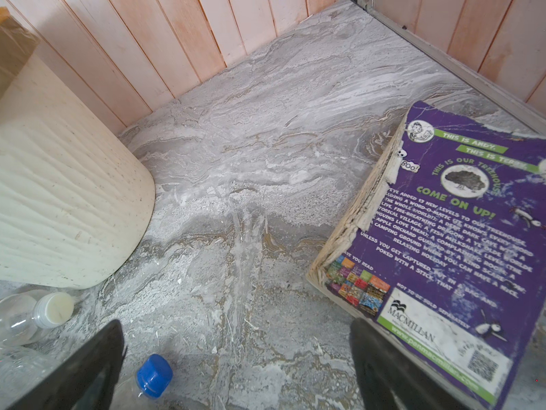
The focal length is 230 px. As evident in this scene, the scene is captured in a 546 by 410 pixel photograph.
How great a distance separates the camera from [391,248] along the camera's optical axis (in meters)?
0.20

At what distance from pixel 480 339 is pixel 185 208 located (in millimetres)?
306

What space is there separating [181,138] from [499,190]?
0.40 metres

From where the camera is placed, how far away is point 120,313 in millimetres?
270

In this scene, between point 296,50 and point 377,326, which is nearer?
point 377,326

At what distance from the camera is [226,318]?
237 millimetres

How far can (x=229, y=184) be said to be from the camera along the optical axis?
12.41 inches

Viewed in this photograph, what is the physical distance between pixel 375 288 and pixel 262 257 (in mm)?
110

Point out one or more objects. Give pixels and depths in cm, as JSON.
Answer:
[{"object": "purple book", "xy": [455, 231], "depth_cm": 20.1}]

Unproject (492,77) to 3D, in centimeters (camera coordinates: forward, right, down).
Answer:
(34.0, 27.2, -15.2)

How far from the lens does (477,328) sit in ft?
0.58

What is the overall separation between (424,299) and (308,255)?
0.10m

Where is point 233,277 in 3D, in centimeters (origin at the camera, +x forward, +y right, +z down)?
(25.4, -4.7, 7.6)

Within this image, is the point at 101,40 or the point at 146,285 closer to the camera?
the point at 146,285

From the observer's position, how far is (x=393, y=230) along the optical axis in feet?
0.69

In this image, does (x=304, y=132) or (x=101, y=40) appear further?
(x=101, y=40)

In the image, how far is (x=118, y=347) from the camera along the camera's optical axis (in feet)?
0.27

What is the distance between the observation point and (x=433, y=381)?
71 mm
